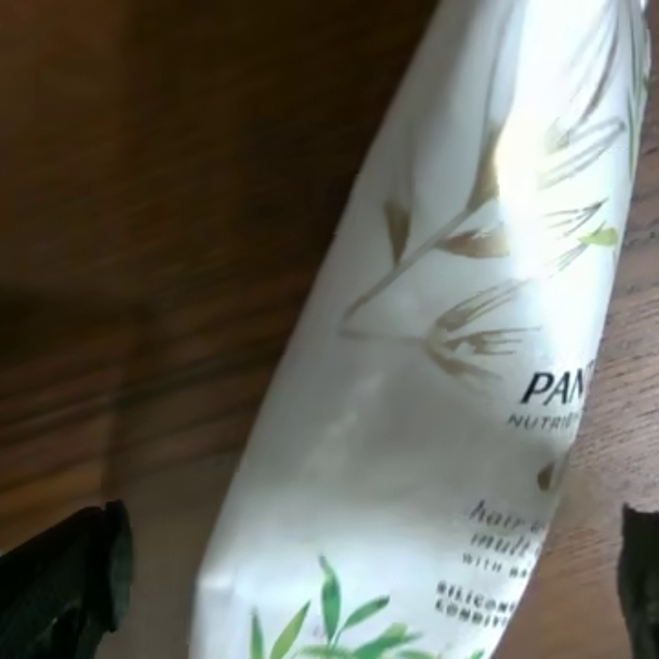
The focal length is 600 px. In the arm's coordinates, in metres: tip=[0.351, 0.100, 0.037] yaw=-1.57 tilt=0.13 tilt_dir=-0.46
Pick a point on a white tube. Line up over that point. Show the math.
White tube: pixel (394, 496)
Spot straight below the gripper: (355, 520)
Offset right in the picture ≈ 0.006 m
Offset up in the picture ≈ 0.005 m
Picture right, in the arm's axes = (cos(yaw), sin(yaw)) = (cos(-1.57), sin(-1.57)) = (0.001, -1.000)
Picture up, in the arm's axes = (-sin(yaw), cos(yaw)) = (1.000, 0.001)
Move = offset right × picture right + offset up × picture up = 0.006 × (0.001, -1.000) + 0.005 × (1.000, 0.001) = (0.005, -0.006) m
New position = tip + move = (0.351, 0.100) + (0.005, -0.006) = (0.356, 0.094) m
Length of the move = √(0.005² + (-0.006)²) = 0.008 m
Lined up already (within 0.02 m)? 0.008 < 0.02, so yes
